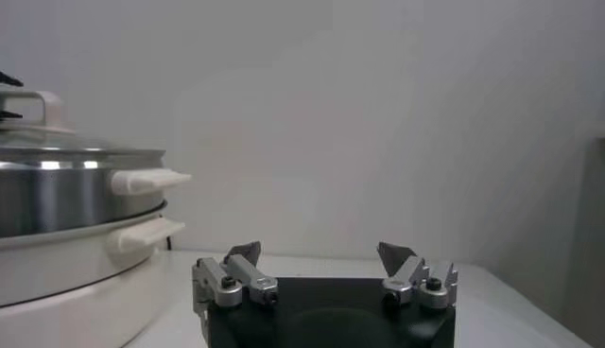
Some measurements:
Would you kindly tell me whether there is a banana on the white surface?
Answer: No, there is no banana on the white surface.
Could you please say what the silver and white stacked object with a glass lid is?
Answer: An electric steamer or cooking pot.
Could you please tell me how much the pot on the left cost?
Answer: Sorry, the photo can't show that.
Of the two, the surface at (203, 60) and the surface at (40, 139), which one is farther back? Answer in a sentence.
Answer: The surface at (203, 60) is the farther one.
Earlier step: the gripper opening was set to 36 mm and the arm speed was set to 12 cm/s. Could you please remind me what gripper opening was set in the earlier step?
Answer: 36 mm.
